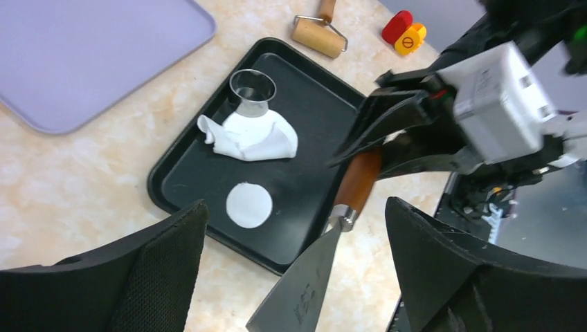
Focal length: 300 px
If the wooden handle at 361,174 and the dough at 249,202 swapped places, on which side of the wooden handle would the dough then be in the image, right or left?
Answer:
right
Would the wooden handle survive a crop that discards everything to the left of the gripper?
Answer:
yes
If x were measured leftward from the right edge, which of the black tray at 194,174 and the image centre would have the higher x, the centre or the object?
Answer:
the object
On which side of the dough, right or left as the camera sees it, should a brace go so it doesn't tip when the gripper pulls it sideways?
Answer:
right
